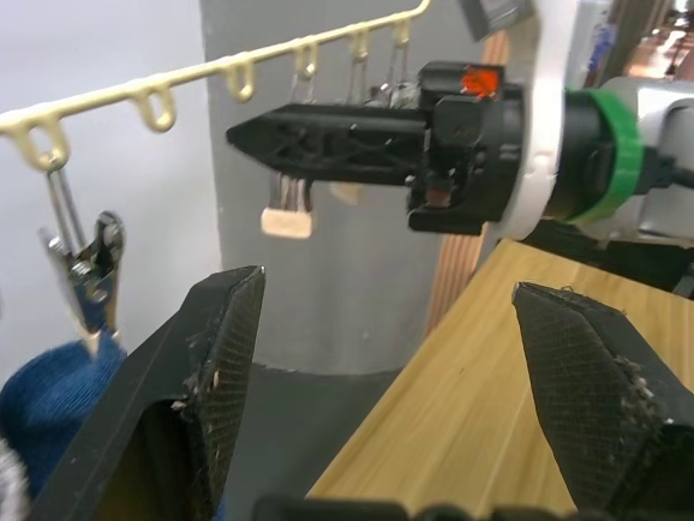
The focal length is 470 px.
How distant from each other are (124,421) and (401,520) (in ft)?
0.120

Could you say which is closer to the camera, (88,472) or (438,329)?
(88,472)

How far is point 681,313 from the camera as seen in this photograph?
487mm

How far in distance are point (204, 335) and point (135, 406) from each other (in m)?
0.014

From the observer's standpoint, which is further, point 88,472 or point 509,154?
point 509,154

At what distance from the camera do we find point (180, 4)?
2.447 feet

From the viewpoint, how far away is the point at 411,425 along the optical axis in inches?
13.95

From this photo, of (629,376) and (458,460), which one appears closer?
(629,376)

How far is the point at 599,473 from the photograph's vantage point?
71 millimetres

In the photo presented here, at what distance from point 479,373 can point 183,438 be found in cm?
37.0

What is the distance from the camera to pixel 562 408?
8.3 centimetres

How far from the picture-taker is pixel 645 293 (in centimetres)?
51.6

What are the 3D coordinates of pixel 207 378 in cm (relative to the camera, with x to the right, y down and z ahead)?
(-1.9, 1.6, 6.5)

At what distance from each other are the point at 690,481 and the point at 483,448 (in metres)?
0.301

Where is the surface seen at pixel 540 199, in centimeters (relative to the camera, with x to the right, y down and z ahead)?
(7.0, -2.2, 16.8)

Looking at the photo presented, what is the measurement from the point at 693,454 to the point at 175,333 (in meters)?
0.074

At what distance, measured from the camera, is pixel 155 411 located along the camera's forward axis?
62mm

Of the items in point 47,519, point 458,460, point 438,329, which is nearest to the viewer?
point 47,519

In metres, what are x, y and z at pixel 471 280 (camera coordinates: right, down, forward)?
(0.140, 0.022, 0.529)

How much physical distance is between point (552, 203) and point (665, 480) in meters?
0.130

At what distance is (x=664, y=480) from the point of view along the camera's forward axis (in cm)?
6.3

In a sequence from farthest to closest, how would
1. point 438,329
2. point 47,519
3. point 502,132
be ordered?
point 438,329 → point 502,132 → point 47,519

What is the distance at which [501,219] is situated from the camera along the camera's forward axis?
178mm
